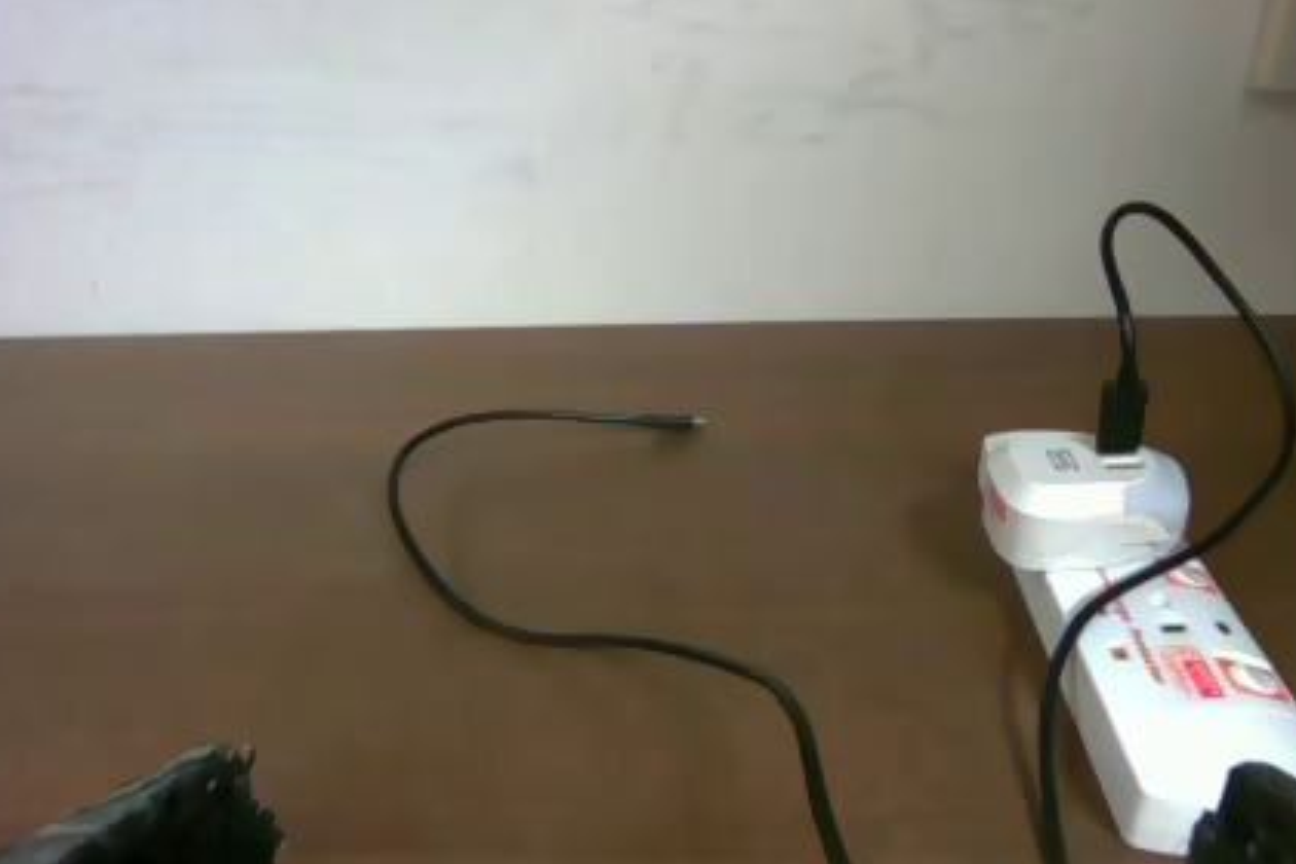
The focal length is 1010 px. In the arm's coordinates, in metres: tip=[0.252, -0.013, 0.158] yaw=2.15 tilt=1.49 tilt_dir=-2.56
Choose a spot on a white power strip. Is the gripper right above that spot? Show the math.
White power strip: at (1177, 692)
Where the gripper would land: below the image
Gap right in the image: about 0.131 m
Gap up in the image: about 0.166 m
Image right, in the arm's axes = (cos(yaw), sin(yaw)) = (cos(2.15), sin(2.15)) = (-0.547, 0.837)
Image up, in the arm's axes = (-sin(yaw), cos(yaw)) = (-0.837, -0.547)
Move = gap right * image right + gap up * image up = 0.131 * (-0.547, 0.837) + 0.166 * (-0.837, -0.547) = (-0.211, 0.019) m
Goal = tip + move = (0.252, -0.013) + (-0.211, 0.019) = (0.041, 0.006) m
Length of the move = sqrt((-0.211)^2 + 0.019^2) = 0.212 m
Lined up (within 0.02 m)? 0.212 >= 0.02, so no
